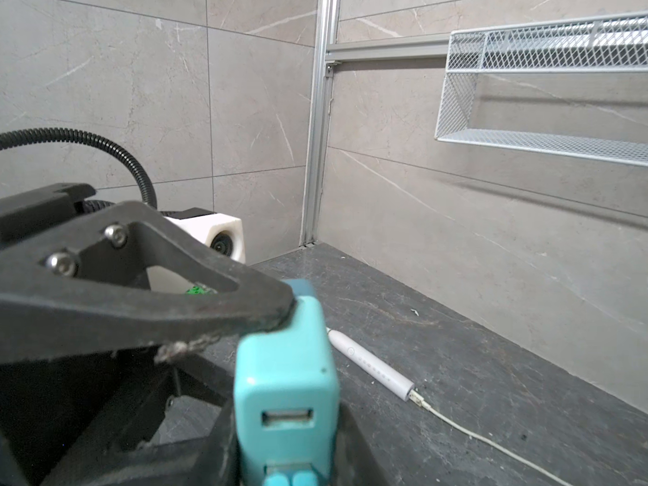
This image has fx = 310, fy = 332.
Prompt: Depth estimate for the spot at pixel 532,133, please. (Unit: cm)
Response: It's about 49.5 cm away.

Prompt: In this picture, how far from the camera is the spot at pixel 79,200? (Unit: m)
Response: It's about 0.111 m away.

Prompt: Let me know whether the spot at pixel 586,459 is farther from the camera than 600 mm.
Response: No

